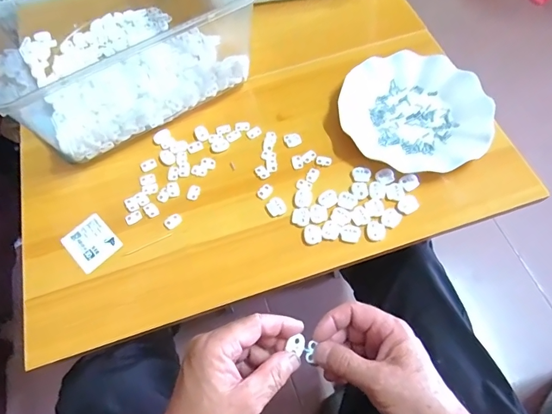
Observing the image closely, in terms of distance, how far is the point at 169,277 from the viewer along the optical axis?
0.422 metres

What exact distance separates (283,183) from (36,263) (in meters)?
0.298

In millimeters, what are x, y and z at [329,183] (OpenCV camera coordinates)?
(64, -28, 468)

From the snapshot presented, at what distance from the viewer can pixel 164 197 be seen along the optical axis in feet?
1.549

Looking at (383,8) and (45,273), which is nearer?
(45,273)

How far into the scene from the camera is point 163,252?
0.439m

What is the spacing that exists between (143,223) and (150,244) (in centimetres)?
3.1

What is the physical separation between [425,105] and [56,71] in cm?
51.8

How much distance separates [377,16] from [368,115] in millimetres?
265

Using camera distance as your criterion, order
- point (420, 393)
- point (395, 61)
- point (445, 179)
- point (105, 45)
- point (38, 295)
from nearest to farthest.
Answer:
1. point (420, 393)
2. point (38, 295)
3. point (445, 179)
4. point (395, 61)
5. point (105, 45)

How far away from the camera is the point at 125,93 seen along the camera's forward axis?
531mm

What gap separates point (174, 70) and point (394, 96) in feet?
0.996

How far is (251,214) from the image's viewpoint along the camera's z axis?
45.7cm

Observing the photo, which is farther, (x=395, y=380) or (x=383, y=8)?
(x=383, y=8)

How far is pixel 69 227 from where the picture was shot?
1.518 feet

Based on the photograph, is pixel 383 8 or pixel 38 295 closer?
pixel 38 295

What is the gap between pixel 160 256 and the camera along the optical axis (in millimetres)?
438

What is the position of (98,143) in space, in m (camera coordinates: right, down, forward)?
(-0.218, -0.078, 0.478)

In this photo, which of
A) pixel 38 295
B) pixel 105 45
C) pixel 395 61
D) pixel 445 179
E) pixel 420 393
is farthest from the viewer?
pixel 105 45

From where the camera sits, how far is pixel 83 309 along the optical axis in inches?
16.23

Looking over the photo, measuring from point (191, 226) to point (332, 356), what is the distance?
21.6cm

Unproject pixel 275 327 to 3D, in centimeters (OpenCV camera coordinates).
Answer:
(0.0, 10.1, 32.6)

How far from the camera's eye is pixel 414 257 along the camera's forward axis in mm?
485
